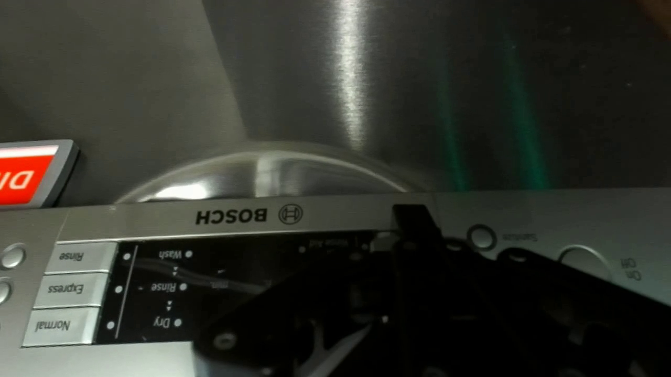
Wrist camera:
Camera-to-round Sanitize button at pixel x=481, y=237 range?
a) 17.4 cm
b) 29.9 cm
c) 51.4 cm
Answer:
a) 17.4 cm
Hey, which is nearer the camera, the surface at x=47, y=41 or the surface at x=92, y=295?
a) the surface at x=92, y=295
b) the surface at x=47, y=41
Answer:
a) the surface at x=92, y=295
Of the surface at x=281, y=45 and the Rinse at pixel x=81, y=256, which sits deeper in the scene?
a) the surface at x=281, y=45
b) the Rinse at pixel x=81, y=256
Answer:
a) the surface at x=281, y=45
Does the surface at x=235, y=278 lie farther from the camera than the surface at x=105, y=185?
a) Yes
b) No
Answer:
b) No
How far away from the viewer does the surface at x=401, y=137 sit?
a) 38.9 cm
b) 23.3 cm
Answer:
b) 23.3 cm
